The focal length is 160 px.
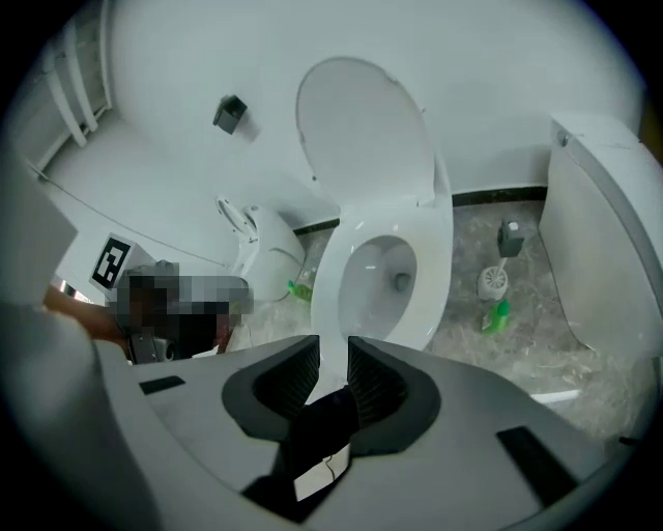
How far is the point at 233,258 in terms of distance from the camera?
159.4 centimetres

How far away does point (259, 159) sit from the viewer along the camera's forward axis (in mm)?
872

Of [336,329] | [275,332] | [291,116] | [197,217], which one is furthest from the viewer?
[197,217]

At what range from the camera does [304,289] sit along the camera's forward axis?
968 mm

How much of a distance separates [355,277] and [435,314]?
27.5cm

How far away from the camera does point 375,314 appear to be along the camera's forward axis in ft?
1.742

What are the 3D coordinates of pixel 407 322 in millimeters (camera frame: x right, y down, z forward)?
(149, 120, 281)

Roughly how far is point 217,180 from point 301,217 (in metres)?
0.889

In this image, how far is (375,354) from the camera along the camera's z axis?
0.075 metres

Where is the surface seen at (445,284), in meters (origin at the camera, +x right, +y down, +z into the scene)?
(0.212, 0.044, 0.254)

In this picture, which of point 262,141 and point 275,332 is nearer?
point 262,141

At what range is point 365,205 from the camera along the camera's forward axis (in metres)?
0.493

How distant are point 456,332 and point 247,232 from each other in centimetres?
137.6

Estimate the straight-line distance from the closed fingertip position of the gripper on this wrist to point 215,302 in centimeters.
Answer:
10.4

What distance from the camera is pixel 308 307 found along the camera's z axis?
105.6 centimetres

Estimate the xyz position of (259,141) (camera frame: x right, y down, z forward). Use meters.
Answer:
(-0.429, -0.706, 0.751)

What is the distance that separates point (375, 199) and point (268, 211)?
2.889 ft

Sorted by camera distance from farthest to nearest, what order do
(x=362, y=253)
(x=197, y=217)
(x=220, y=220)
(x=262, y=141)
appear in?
(x=220, y=220) → (x=197, y=217) → (x=262, y=141) → (x=362, y=253)

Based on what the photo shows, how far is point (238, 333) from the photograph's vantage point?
146.6 cm

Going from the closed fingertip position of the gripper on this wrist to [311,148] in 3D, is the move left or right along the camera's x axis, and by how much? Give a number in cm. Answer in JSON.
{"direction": "left", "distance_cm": 5.6}

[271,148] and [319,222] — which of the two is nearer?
[271,148]

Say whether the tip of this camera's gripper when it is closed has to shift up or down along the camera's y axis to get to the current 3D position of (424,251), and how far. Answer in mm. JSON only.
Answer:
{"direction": "up", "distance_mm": 74}

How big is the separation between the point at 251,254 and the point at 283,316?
21.67 inches

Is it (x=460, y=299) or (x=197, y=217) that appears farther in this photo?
(x=197, y=217)

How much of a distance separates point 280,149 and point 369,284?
2.887 ft

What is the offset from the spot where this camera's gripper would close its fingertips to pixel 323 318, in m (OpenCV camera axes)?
(-0.015, 0.099, 0.291)

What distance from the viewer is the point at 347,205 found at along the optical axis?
0.525m
